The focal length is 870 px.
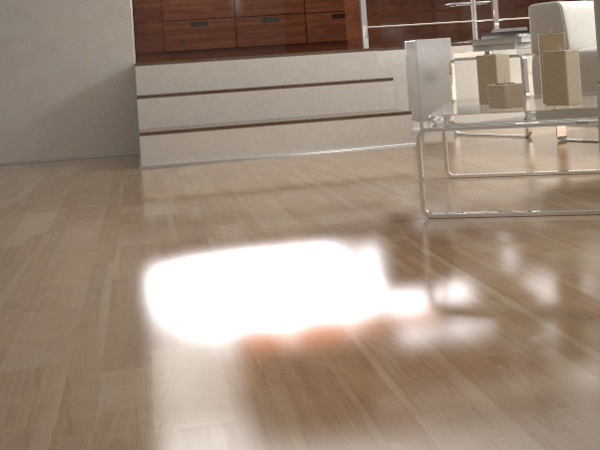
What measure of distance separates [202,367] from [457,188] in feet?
4.94

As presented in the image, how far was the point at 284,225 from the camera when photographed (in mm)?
2199

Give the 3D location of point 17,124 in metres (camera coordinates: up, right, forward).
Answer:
(0.49, -1.39, 4.31)

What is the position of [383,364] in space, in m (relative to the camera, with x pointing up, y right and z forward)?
(-0.18, 0.11, 1.19)

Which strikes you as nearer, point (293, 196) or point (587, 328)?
point (587, 328)

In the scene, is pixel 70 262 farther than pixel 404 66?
No

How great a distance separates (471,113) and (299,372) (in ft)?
3.55

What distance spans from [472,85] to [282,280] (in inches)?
130

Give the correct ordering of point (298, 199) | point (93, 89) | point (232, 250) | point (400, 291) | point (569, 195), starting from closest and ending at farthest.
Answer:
point (400, 291)
point (232, 250)
point (569, 195)
point (298, 199)
point (93, 89)

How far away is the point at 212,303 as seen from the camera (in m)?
1.54

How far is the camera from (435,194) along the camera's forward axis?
250 centimetres

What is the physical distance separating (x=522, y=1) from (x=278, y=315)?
5138 mm

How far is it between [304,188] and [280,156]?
101cm

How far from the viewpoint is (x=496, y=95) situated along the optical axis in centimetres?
218

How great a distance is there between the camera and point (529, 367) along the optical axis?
114 cm

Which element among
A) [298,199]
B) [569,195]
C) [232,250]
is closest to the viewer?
[232,250]

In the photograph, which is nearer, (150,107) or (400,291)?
(400,291)

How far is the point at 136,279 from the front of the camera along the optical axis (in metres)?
1.75

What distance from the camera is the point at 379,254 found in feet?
5.95

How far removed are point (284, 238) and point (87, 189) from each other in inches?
52.5

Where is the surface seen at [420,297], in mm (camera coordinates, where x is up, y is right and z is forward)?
(-116, 198, 1483)

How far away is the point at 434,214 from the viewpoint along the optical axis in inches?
84.5

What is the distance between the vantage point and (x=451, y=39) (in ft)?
19.6
